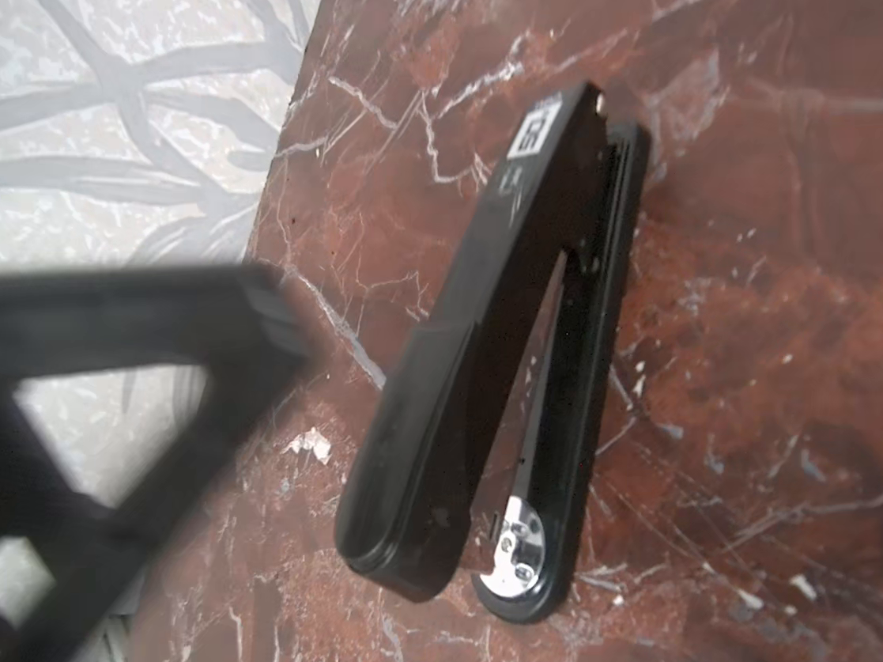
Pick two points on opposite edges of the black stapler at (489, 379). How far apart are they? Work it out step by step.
Real span ≈ 13.8 cm
Opposite edges: (446, 585), (551, 94)
Span in pixels = √((551 − 446)² + (585 − 94)²) = 502 px
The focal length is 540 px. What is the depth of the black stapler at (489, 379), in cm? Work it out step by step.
Distance from the camera = focal length × real span / span in pixels = 540 × 13.8 / 502 = 14.8 cm
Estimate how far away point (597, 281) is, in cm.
16.8
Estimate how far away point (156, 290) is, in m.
0.061
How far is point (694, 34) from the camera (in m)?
0.170
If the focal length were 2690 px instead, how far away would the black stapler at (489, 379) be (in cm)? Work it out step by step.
Distance from the camera = focal length × real span / span in pixels = 2690 × 13.8 / 502 = 73.9 cm
